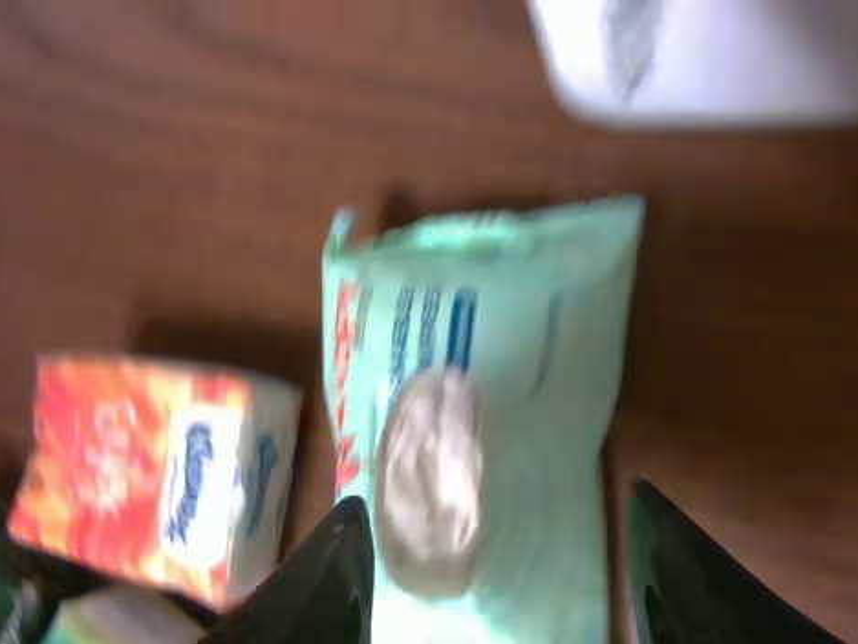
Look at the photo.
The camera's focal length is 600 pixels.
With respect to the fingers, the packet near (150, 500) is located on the left.
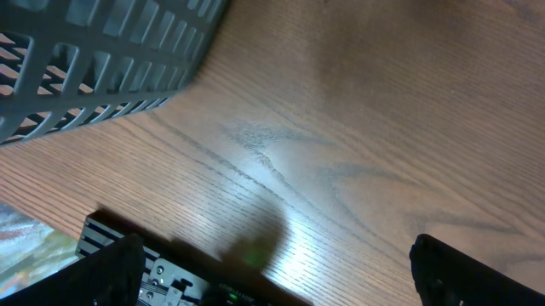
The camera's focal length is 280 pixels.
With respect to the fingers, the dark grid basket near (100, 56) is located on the left.
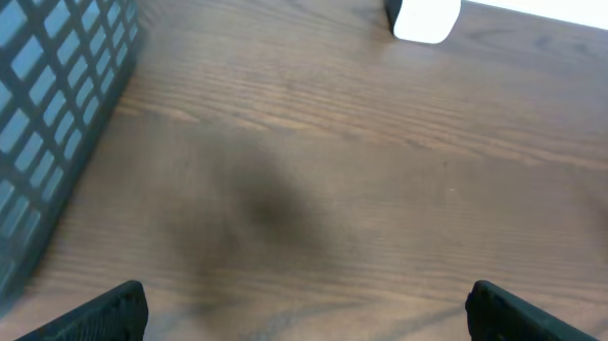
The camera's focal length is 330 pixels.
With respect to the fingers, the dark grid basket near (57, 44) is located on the left.
